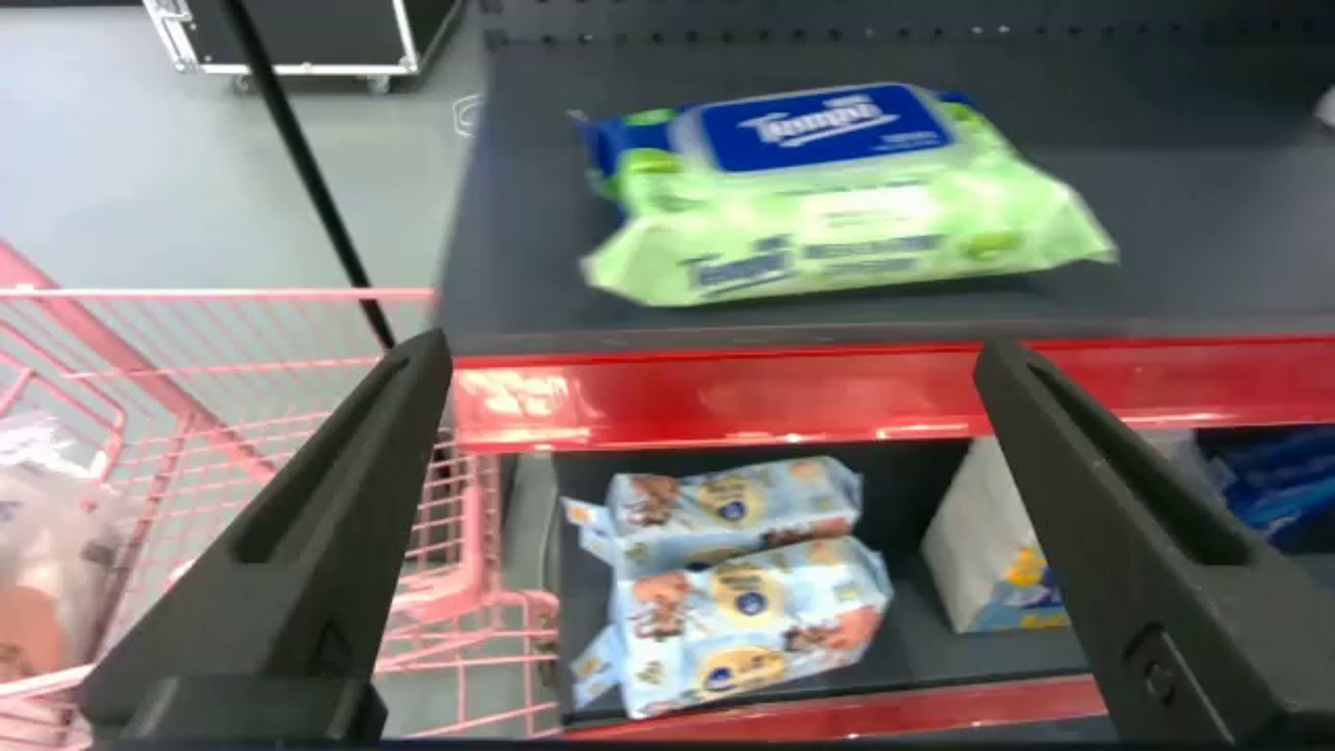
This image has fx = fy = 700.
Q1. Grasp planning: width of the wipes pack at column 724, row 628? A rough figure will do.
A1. 100 mm

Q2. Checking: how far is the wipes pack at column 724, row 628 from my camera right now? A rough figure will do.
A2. 514 mm

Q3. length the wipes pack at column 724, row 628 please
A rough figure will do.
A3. 269 mm

